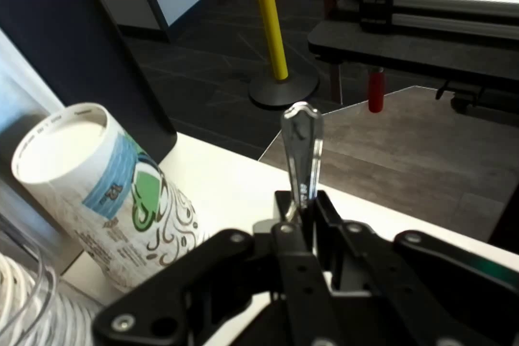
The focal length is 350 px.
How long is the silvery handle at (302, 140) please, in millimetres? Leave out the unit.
50
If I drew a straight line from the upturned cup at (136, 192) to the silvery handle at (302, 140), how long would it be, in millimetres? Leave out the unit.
104
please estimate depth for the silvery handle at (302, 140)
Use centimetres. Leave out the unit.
16.1
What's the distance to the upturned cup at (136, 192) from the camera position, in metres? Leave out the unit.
0.207
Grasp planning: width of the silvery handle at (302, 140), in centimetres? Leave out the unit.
1.6
